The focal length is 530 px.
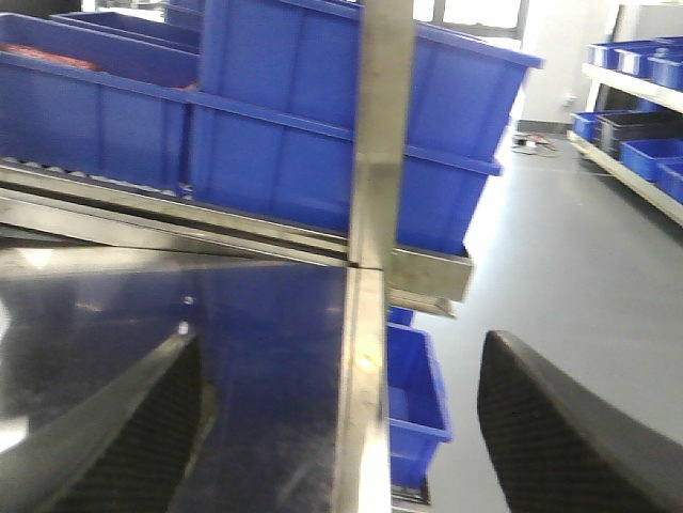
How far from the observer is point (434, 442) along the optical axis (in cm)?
109.5

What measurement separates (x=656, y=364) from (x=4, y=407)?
7.266 feet

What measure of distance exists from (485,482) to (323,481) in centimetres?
121.2

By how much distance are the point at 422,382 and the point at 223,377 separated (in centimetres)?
88.7

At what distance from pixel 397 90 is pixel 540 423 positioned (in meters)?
0.605

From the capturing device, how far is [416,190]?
80.6 cm

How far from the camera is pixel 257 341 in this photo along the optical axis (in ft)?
1.912

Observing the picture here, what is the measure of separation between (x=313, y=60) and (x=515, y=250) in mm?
2374

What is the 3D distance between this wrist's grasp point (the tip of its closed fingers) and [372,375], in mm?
440

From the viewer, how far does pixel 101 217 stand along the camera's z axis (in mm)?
754

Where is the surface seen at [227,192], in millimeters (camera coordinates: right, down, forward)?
(-179, -73, 827)

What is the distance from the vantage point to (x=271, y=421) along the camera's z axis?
480 millimetres

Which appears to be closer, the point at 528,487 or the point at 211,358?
the point at 528,487

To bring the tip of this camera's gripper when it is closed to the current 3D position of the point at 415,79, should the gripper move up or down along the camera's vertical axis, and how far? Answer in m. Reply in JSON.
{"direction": "up", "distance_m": 0.254}

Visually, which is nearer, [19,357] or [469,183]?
[19,357]

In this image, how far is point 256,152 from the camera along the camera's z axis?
79.6 centimetres

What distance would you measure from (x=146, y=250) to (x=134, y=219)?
51 millimetres

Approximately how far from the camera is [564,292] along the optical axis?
2510 millimetres

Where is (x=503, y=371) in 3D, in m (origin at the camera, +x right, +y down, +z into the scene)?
(0.032, 0.026, 0.105)

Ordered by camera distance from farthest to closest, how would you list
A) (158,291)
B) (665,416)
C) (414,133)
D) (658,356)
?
(658,356)
(665,416)
(414,133)
(158,291)

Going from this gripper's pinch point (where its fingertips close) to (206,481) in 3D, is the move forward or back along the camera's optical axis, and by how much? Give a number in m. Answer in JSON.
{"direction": "forward", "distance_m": 0.298}

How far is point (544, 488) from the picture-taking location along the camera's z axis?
89 mm

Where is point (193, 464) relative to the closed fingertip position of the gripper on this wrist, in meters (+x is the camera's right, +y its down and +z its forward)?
(-0.120, 0.153, 0.310)

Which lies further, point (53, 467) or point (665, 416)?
point (665, 416)

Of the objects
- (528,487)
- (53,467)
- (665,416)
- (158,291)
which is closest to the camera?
(53,467)

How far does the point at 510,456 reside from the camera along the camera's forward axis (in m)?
0.103

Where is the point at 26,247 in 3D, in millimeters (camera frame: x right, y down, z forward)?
(-439, 11, 737)
